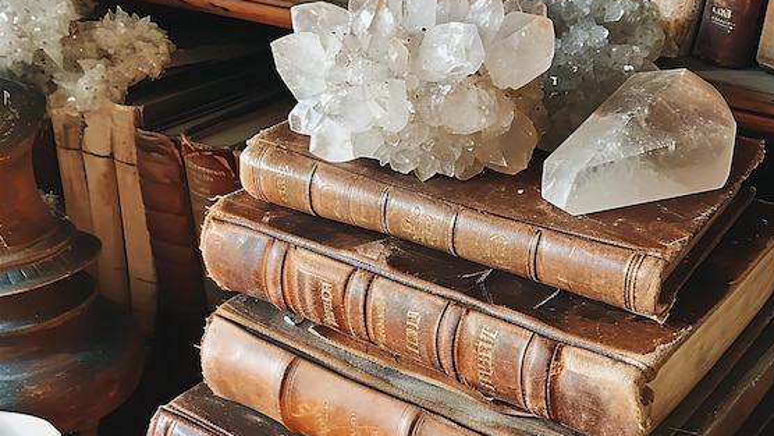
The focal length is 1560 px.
- estimated depth of the small crystal chunk at pixel <643, 145>: 0.515m.
